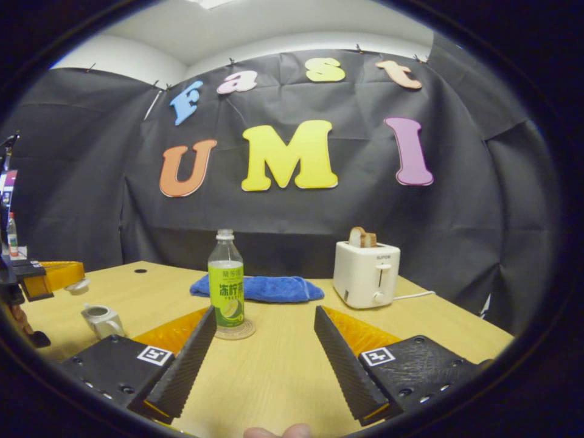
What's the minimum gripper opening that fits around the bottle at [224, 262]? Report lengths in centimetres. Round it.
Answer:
6 cm
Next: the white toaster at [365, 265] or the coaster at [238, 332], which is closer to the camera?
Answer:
The coaster
